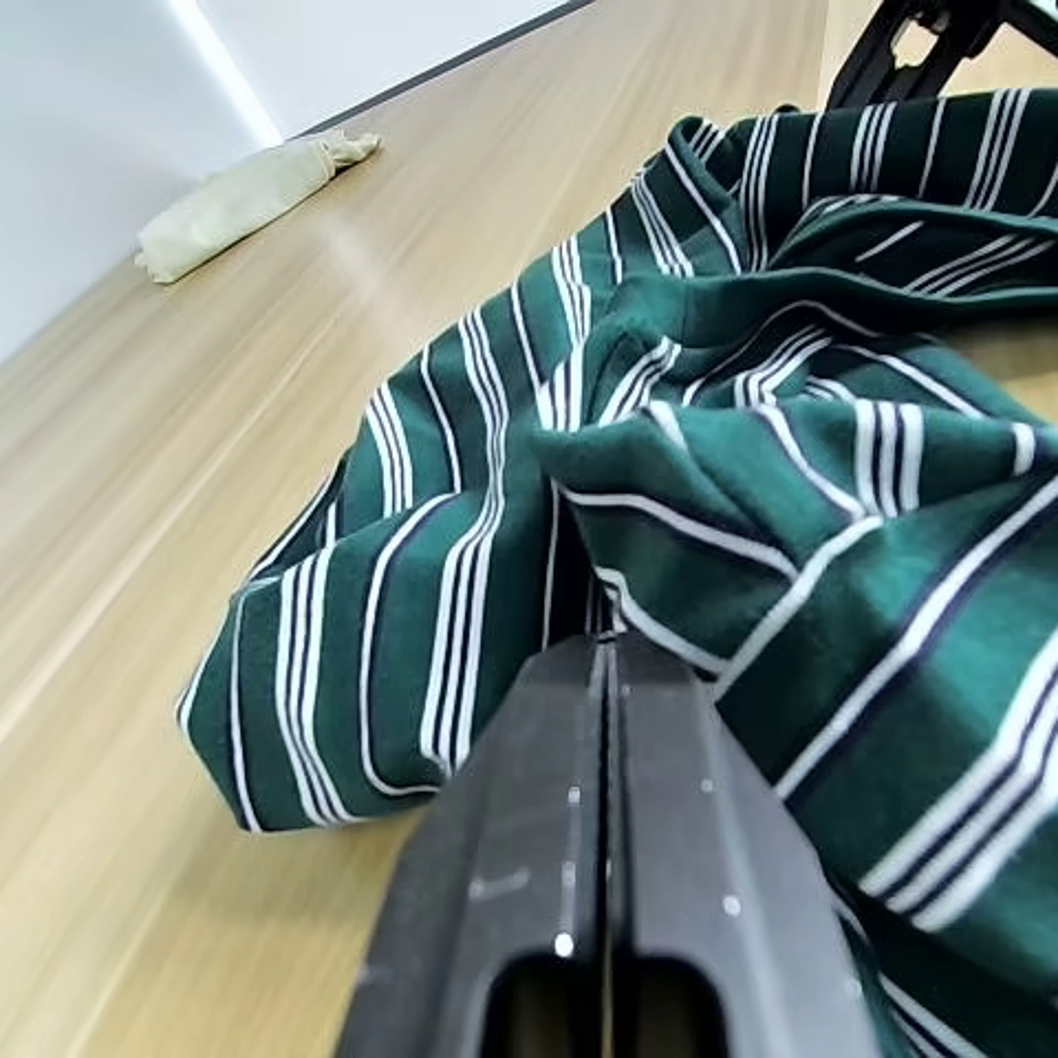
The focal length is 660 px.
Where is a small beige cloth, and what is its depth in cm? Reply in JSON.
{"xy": [254, 181], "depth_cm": 55.8}
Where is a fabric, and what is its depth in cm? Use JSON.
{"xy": [871, 552], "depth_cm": 7.3}
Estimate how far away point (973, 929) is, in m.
0.063
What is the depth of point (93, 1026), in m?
0.148
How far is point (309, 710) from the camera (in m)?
0.103
